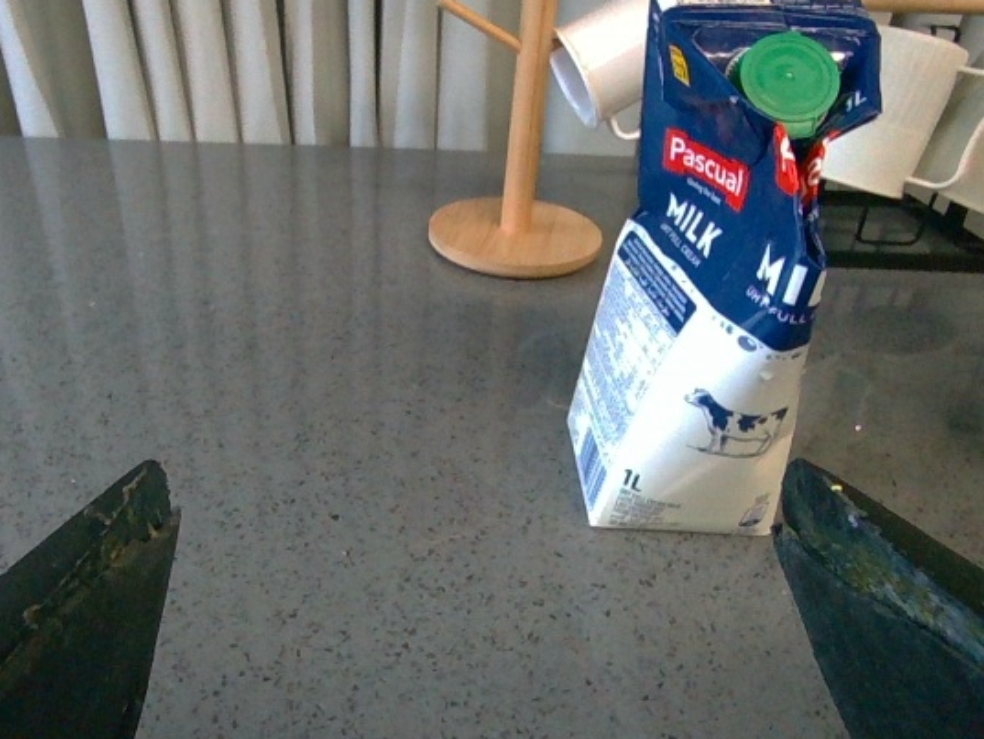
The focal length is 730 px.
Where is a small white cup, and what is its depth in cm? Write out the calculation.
Location: (600, 59)
Endpoints: (592, 126), (602, 6)
Span in the image = √((602 − 592)² + (126 − 6)²) = 120 px
Real span ≈ 7.5 cm
Distance = focal length × real span ÷ span in the image = 730 × 7.5 ÷ 120 = 45.6 cm
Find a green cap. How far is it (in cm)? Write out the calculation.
Location: (790, 77)
Endpoints: (753, 46), (827, 108)
Span in the image = √((827 − 753)² + (108 − 46)²) = 97 px
Real span ≈ 2.9 cm
Distance = focal length × real span ÷ span in the image = 730 × 2.9 ÷ 97 = 21.8 cm
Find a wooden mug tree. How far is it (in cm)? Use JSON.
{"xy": [513, 237], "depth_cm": 52.6}
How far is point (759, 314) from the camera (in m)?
0.220
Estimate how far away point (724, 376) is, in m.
0.235
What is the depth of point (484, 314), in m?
0.453
